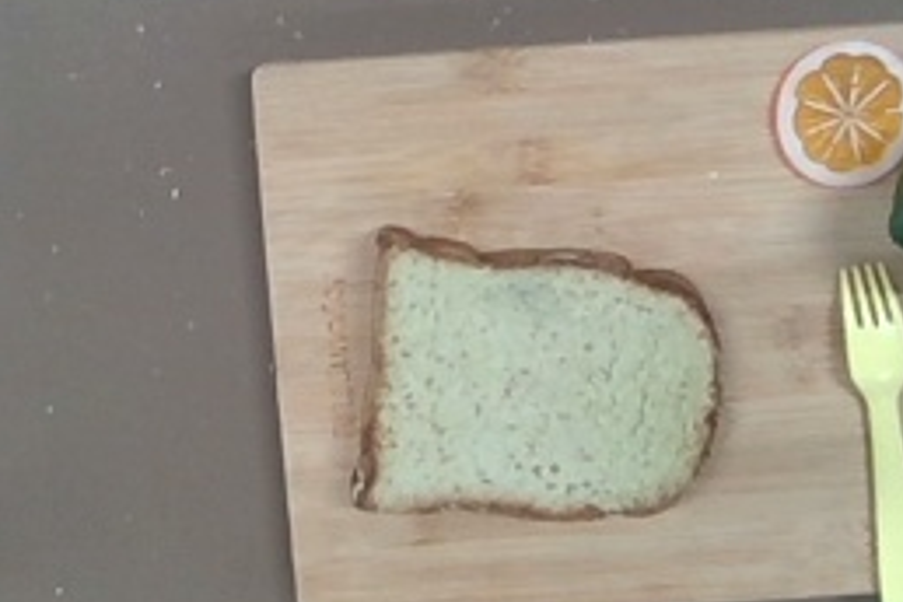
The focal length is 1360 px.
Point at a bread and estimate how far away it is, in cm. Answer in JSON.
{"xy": [547, 383], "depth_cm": 54.0}
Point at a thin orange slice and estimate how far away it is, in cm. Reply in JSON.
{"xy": [845, 110], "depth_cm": 53.2}
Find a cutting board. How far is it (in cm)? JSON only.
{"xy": [635, 152], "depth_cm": 54.1}
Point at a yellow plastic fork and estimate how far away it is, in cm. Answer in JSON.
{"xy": [883, 355], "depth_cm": 54.2}
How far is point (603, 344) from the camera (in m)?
0.536
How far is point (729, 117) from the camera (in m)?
0.538
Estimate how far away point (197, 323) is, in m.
0.571
